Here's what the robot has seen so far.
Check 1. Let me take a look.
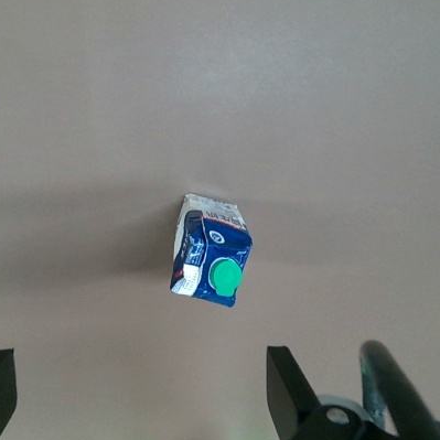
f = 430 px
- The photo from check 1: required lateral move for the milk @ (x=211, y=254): right
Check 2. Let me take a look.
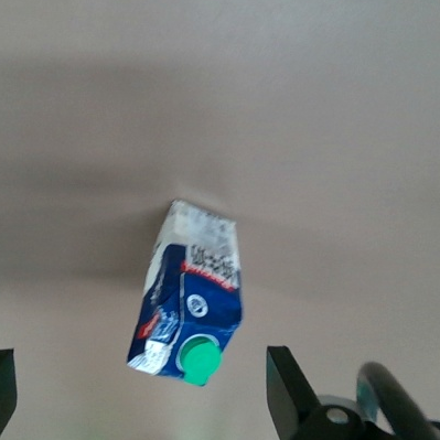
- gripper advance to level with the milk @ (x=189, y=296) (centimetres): 16.1
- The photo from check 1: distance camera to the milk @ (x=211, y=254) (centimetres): 41.8
